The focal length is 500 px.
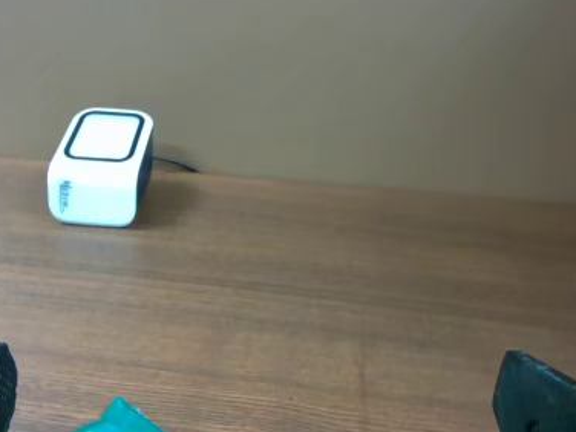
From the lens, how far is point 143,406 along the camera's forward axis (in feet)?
1.020

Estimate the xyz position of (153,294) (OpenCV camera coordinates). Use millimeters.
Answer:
(-111, 65, 409)

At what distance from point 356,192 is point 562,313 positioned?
262 millimetres

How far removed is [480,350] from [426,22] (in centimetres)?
35.6

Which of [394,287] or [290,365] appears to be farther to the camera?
[394,287]

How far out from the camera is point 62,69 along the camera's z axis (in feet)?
1.888

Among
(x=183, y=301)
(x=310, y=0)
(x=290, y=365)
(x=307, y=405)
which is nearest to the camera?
(x=307, y=405)

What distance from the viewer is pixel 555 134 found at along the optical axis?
2.021 feet

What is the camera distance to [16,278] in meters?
0.410

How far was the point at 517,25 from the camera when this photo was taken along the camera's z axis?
1.820 feet

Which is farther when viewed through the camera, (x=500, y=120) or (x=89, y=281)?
(x=500, y=120)

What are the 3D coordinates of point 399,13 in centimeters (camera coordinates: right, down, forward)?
(12.3, -22.5, 54.8)

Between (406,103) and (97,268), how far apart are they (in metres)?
0.395

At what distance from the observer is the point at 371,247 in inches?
20.17

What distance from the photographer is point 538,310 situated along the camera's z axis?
44.6 centimetres

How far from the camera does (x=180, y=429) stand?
0.300 m

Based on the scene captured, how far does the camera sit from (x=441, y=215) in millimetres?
592

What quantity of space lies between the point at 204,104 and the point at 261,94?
71 mm

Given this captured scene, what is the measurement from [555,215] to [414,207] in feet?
0.577

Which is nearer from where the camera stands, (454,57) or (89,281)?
(89,281)

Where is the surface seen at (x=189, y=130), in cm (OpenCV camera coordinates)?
(-12.5, -10.7, 61.4)

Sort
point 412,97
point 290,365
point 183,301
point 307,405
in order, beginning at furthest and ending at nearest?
point 412,97
point 183,301
point 290,365
point 307,405

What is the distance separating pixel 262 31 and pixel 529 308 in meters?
0.390
